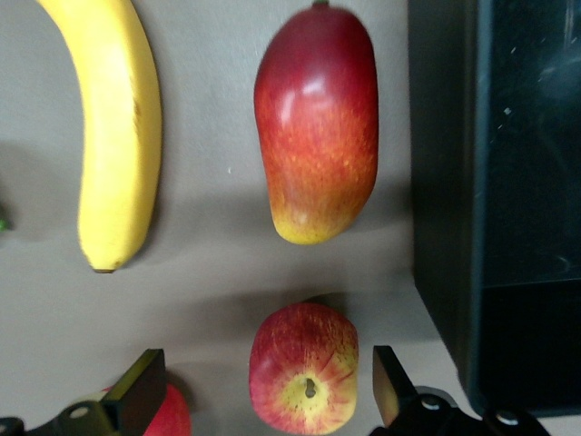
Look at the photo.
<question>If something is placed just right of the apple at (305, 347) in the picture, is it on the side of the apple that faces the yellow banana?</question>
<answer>no</answer>
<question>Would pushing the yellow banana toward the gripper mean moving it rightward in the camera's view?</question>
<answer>yes</answer>
